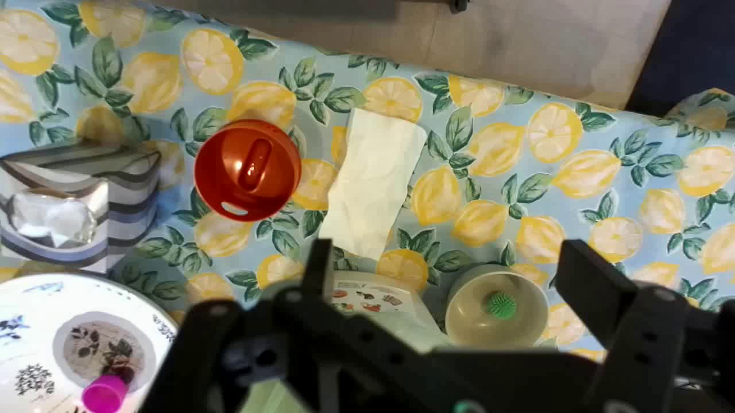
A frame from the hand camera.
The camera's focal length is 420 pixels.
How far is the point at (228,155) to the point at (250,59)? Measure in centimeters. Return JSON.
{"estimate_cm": 12.5}
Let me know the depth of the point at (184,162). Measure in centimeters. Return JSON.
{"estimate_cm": 56.2}
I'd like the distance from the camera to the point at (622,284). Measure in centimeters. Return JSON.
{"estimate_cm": 12.6}
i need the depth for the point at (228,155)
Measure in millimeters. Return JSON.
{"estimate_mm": 548}
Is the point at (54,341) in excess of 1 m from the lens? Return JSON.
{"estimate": false}
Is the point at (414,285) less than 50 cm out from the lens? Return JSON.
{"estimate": false}
